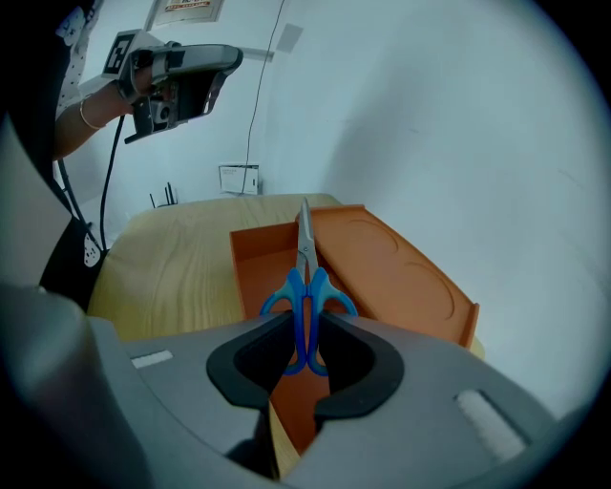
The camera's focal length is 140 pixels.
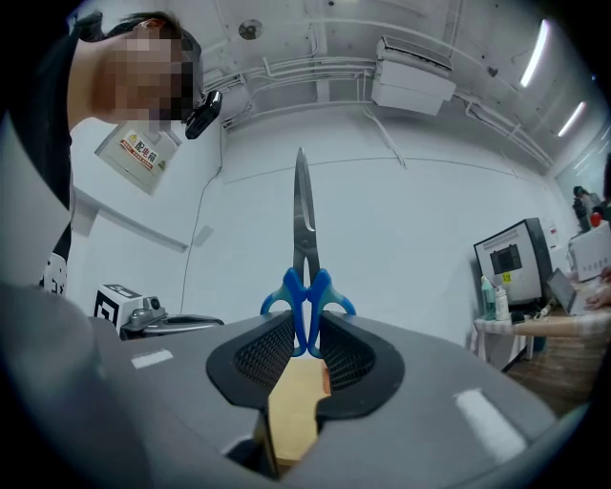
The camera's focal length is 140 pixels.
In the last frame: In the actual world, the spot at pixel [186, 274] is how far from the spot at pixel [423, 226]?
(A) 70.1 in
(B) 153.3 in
(A)
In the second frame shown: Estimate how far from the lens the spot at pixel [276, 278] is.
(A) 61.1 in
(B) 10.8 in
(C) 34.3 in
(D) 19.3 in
(C)
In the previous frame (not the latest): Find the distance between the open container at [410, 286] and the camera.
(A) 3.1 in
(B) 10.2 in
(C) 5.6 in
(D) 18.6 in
(C)
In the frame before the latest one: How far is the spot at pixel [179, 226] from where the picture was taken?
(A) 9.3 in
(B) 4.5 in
(A)
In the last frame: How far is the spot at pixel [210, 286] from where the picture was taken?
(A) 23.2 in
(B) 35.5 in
(B)
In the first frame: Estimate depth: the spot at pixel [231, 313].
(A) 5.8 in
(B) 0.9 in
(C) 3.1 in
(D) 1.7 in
(A)
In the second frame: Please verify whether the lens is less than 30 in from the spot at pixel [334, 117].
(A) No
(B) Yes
(A)
